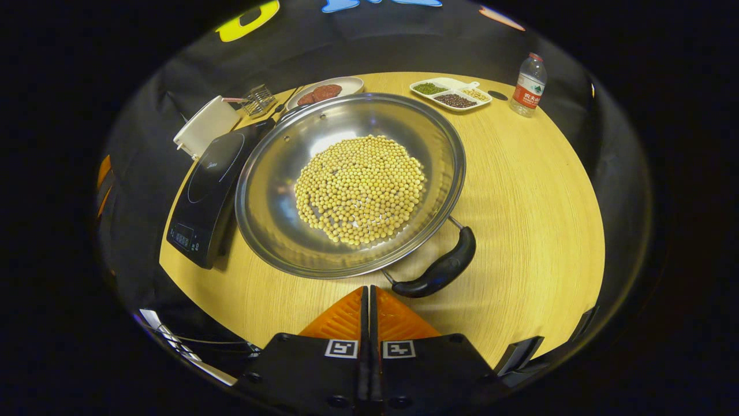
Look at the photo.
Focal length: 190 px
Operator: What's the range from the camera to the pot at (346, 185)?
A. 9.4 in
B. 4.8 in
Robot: A
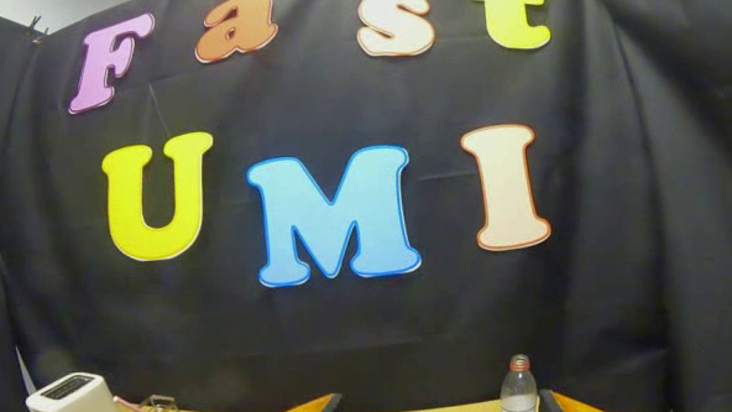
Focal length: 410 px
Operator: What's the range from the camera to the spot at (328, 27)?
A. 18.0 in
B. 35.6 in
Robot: B
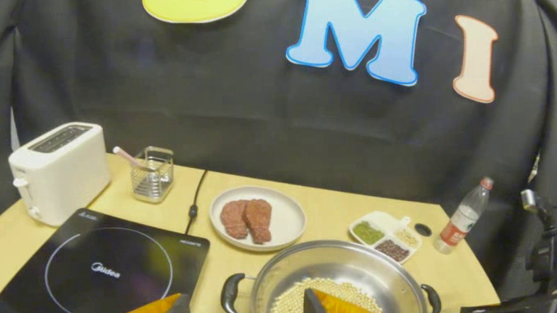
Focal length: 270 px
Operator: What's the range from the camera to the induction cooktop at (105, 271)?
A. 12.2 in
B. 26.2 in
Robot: A
